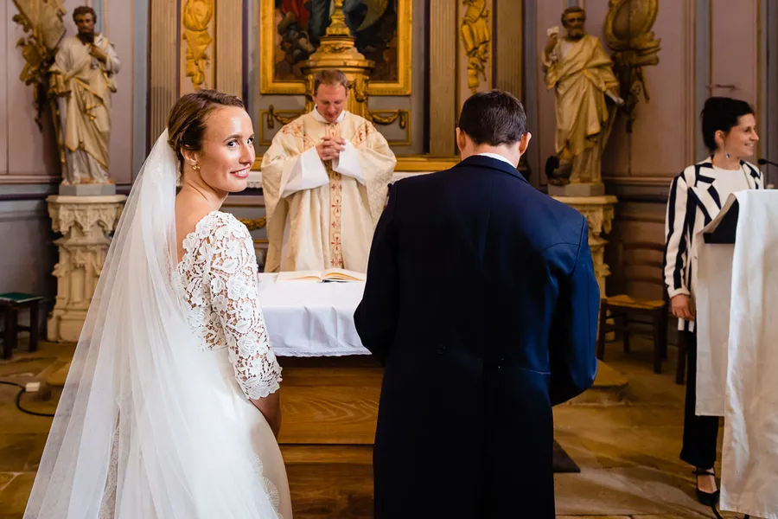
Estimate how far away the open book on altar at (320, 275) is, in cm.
366.0
